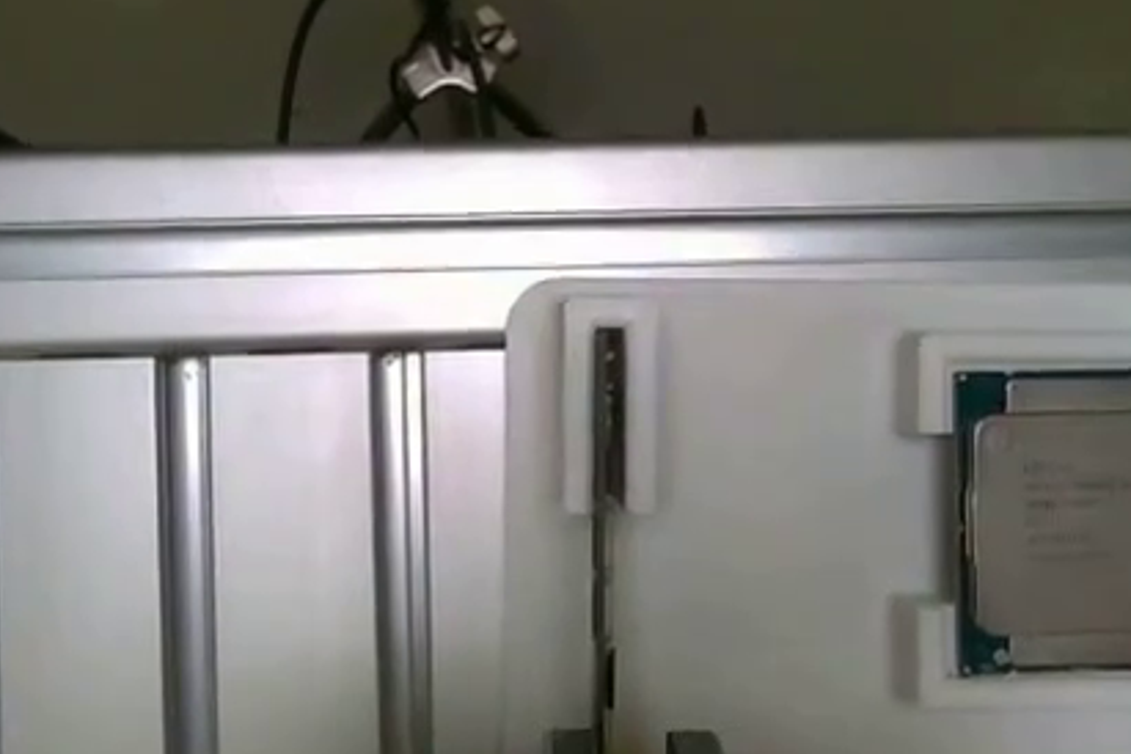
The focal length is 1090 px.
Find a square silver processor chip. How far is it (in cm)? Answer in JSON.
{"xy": [1091, 504], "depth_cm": 18.1}
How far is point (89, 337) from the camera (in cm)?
19.8
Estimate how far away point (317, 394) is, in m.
0.201
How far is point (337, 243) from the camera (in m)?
0.202
